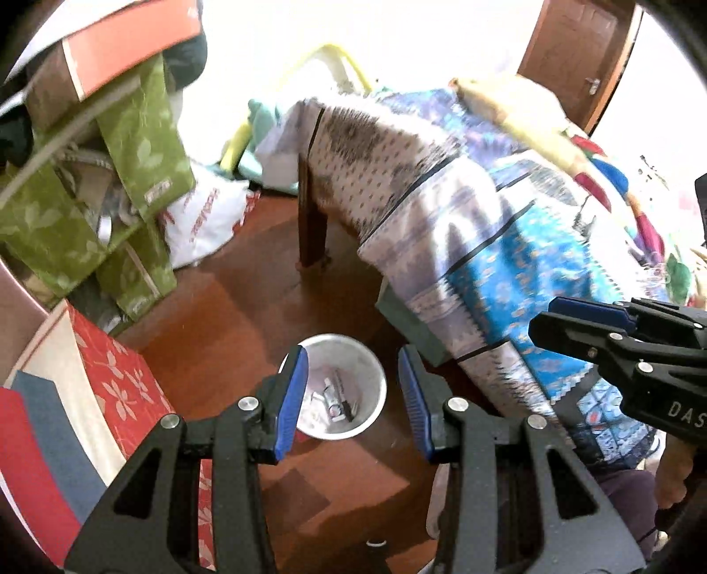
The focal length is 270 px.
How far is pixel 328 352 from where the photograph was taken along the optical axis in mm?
519

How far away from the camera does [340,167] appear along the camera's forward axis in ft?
1.313

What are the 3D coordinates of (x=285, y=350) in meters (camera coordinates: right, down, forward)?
(-0.169, 0.163, 0.643)

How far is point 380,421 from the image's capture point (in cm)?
58.2

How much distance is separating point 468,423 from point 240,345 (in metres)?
0.657

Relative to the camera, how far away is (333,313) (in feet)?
2.345

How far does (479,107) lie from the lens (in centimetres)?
56.6

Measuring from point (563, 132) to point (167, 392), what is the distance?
129.1cm

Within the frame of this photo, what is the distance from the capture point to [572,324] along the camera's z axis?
9.6cm

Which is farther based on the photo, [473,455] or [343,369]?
[343,369]

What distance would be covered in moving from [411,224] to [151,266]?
0.641 metres

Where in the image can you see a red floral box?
(124, 375)

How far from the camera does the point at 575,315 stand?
11.9 centimetres

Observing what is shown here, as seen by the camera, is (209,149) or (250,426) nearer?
(250,426)

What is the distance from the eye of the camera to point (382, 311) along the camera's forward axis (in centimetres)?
72.4

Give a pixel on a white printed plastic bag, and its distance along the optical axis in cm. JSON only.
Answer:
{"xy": [203, 221], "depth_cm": 67.3}

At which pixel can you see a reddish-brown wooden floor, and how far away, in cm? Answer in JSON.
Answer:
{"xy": [248, 292], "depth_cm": 70.9}

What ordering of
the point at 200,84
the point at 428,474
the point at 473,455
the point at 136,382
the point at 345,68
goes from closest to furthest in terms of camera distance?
the point at 473,455 → the point at 136,382 → the point at 428,474 → the point at 200,84 → the point at 345,68

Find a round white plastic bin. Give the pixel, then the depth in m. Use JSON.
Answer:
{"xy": [376, 389], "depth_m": 0.459}

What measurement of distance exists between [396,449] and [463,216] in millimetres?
530

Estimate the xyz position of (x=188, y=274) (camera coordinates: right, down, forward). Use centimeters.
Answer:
(-49.7, -3.0, 70.5)
